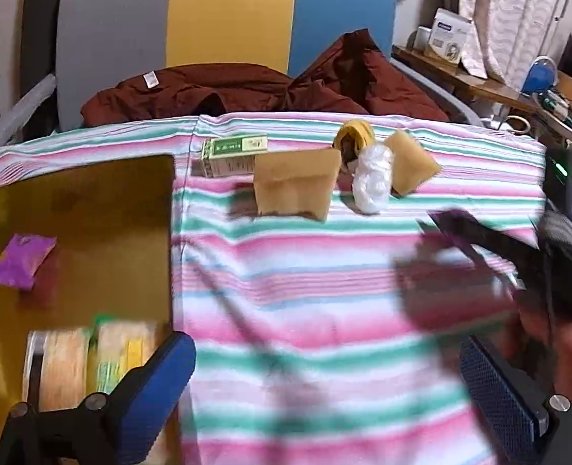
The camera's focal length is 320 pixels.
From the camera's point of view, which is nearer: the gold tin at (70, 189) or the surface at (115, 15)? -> gold tin at (70, 189)
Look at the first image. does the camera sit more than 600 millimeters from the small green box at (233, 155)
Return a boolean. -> False
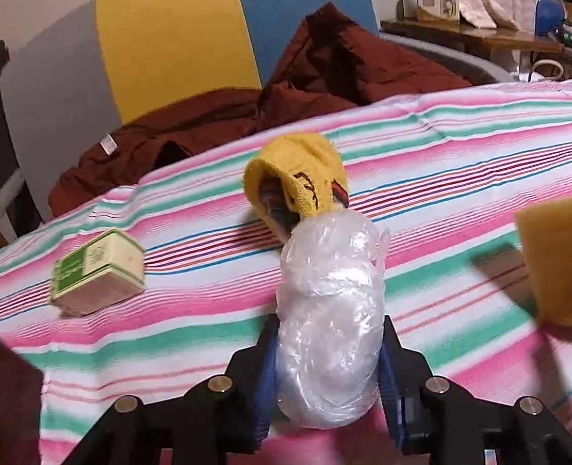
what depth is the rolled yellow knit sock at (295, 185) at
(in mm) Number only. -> 154
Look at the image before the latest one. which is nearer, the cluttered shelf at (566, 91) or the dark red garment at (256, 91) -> dark red garment
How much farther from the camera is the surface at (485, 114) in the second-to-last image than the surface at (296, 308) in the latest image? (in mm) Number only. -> 925
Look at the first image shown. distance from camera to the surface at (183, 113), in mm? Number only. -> 737
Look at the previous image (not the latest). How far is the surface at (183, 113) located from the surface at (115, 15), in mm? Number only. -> 430
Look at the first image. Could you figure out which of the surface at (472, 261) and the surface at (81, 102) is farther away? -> surface at (81, 102)
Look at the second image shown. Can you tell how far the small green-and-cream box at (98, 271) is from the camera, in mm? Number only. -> 159
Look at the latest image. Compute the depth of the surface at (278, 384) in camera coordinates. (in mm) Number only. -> 95
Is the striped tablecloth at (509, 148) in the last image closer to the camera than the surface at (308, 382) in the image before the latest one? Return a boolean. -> False
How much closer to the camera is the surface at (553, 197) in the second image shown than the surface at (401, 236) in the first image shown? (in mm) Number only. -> 123
